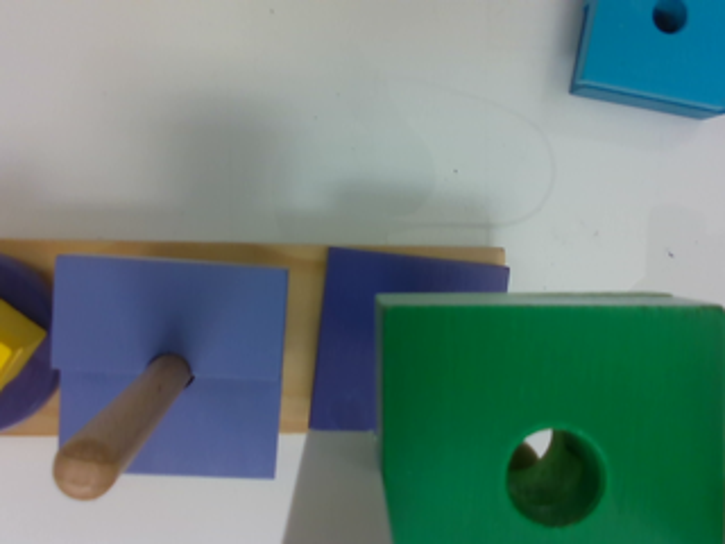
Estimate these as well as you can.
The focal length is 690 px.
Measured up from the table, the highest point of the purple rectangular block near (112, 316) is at 0.088 meters.
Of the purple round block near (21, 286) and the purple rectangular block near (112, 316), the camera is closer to the purple rectangular block.
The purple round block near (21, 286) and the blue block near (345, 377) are 0.135 meters apart.
